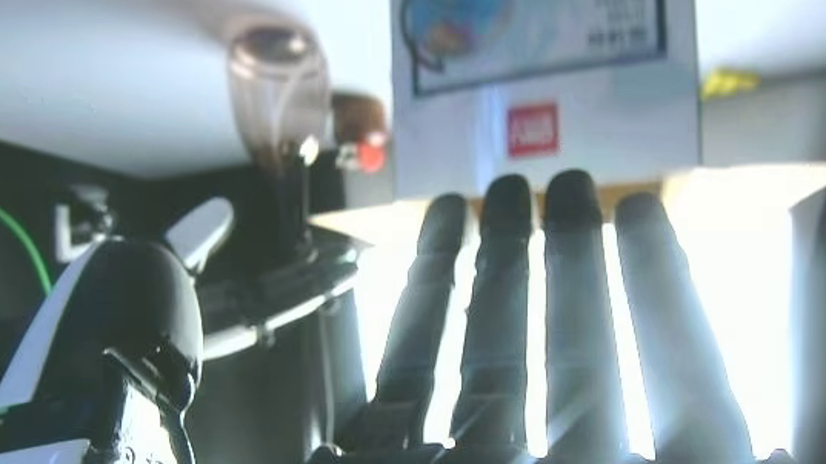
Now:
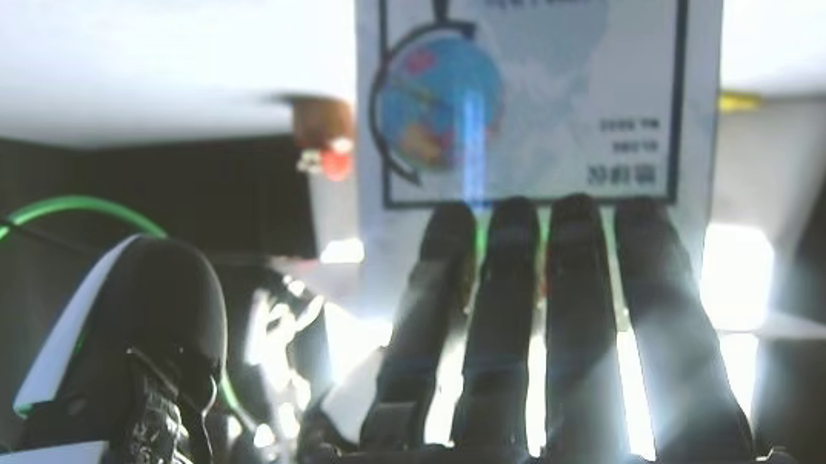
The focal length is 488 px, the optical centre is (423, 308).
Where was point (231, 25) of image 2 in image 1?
[285, 0]
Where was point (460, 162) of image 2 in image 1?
[478, 47]
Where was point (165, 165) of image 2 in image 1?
[214, 191]
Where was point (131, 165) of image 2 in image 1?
[184, 193]
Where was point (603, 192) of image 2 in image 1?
[602, 54]
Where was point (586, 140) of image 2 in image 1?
[584, 14]
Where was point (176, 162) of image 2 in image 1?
[224, 187]
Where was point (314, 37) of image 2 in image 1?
[353, 13]
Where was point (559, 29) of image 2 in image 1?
out of view
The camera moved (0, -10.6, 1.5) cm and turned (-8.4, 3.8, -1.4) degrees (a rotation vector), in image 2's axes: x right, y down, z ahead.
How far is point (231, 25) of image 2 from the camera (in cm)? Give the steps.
Same point in image 1: (285, 0)
Lens distortion: too large to triangulate
Estimated depth: about 29.6 cm
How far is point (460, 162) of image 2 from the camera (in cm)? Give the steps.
Same point in image 1: (478, 47)
Lens distortion: small
Without the rotation = (478, 47) rotated by (8.4, -3.8, 1.4) degrees = (457, -50)
Disparity in y = -50 - 162 = -212 px
Pixels from centre = -50 - 308 = -358 px
Depth = (focal length * move down - pixels from centre * move ahead) / disparity = (488 * (-10.6) - (-358) * 1.5) / (-212) = (-5172.8 - (-537)) / (-212) = -4635.8 / (-212) = 21.9 cm
